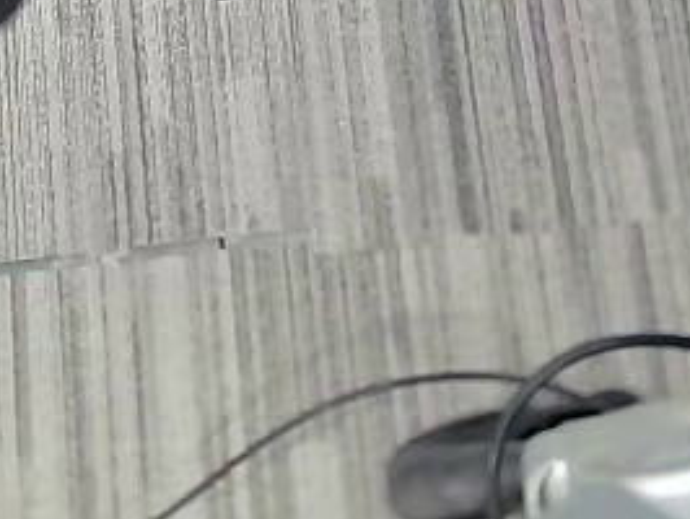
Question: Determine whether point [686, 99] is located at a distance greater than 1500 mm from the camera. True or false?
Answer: False

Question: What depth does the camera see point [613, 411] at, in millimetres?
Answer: About 611 mm

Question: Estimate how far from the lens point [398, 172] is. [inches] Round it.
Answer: About 24 in

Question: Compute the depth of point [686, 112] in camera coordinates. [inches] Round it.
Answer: About 25 in

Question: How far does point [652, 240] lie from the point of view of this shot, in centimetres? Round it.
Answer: About 63 cm

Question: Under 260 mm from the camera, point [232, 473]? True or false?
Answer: False

